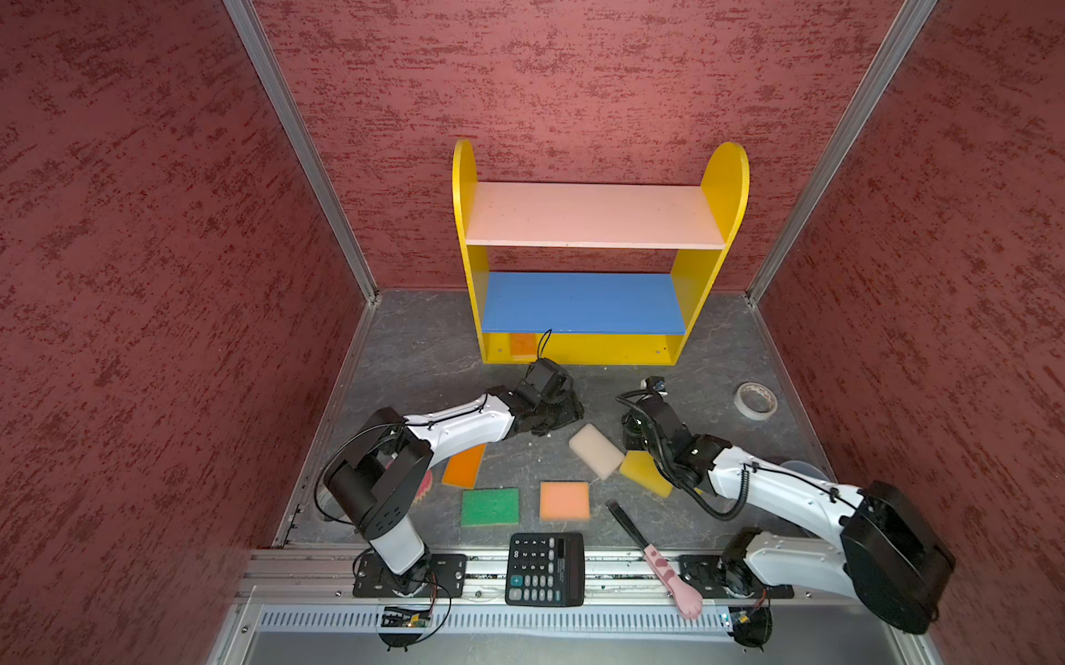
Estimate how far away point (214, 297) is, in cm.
68.3
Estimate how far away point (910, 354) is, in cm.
74.3
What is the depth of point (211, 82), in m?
0.68
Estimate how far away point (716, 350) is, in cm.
111.5
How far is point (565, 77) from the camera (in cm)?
80.5
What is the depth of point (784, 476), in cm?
52.5
